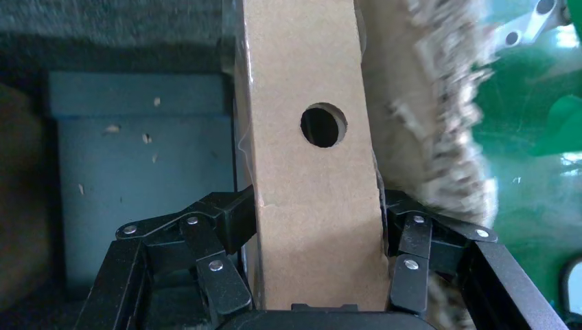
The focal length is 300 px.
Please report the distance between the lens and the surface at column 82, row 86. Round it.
The depth is 26 centimetres.
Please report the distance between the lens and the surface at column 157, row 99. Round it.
The depth is 28 centimetres.
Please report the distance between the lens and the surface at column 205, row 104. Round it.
The depth is 29 centimetres.
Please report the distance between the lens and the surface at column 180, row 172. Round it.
The depth is 31 centimetres.
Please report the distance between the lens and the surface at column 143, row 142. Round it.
The depth is 29 centimetres.
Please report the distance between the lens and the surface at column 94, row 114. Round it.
The depth is 27 centimetres.
